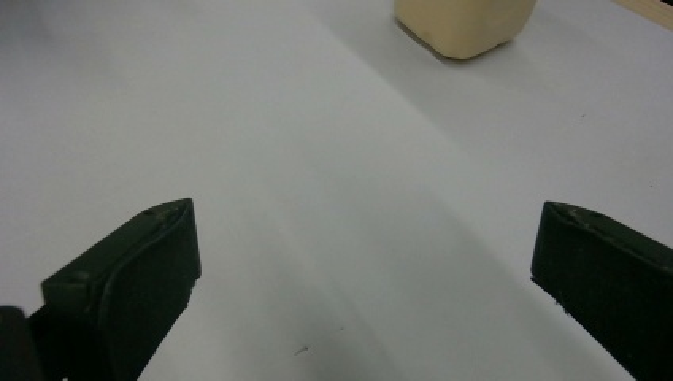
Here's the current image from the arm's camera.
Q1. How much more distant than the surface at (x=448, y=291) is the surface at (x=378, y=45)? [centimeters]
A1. 9.7 cm

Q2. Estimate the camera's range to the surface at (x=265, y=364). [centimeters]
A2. 14.4 cm

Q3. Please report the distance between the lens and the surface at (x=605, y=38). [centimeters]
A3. 27.5 cm

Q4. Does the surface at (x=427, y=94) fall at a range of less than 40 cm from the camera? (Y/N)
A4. Y

